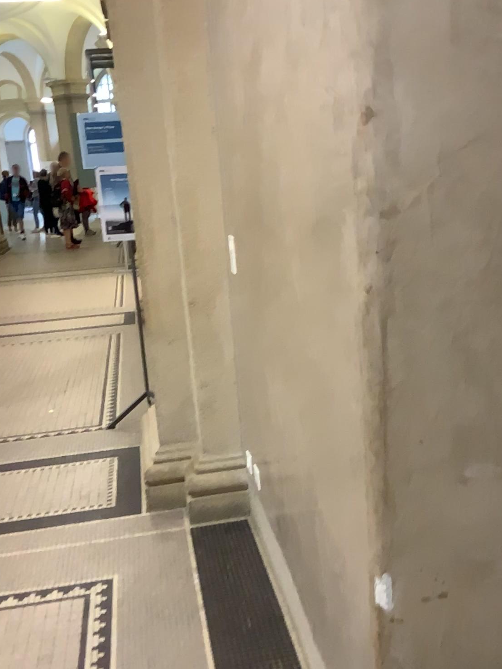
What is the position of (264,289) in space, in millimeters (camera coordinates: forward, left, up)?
(2127, -41, 131)

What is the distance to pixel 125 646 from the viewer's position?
7.64 ft

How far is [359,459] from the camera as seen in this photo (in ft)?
4.23

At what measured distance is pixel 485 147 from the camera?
1.11 m

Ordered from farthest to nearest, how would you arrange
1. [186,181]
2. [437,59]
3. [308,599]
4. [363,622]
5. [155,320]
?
[155,320] > [186,181] > [308,599] > [363,622] > [437,59]

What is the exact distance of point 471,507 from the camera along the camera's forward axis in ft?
4.11

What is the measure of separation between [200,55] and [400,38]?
184cm

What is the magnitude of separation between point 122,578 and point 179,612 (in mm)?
342

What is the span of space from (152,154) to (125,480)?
5.28 feet

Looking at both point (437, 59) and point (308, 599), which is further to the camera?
point (308, 599)

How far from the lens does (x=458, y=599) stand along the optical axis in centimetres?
130

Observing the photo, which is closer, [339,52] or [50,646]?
[339,52]

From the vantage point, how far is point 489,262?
1148 mm

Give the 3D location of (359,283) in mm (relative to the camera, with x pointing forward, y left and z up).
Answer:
(1196, -180, 85)

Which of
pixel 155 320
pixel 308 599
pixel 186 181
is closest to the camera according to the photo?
pixel 308 599

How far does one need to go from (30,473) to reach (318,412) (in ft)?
8.54

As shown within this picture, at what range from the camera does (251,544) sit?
2.87 meters

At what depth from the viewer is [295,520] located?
2.05 m

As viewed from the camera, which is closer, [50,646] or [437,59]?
[437,59]

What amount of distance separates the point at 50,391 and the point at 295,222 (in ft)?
12.0

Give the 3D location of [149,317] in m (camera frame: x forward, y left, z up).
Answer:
(3.24, 0.45, 0.08)

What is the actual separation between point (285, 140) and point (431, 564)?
0.96m

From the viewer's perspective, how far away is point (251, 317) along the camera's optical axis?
241 centimetres
